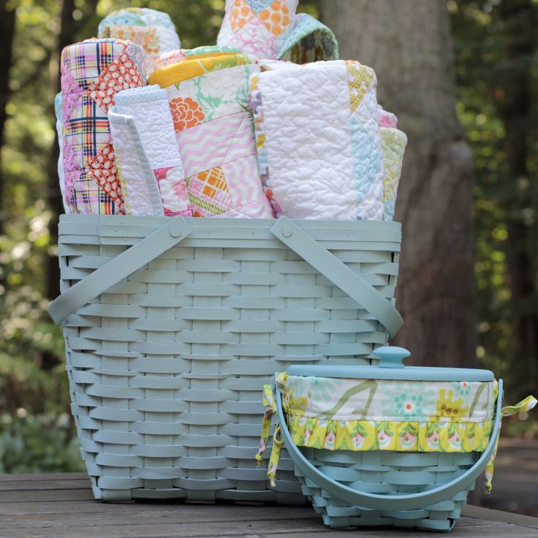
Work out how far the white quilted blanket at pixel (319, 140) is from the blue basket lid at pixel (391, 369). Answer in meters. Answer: 0.32 m.
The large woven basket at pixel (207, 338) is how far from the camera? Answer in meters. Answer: 1.49 m.
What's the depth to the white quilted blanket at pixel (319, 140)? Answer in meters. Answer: 1.52 m.
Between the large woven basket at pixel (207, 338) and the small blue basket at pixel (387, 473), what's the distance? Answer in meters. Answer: 0.28 m.
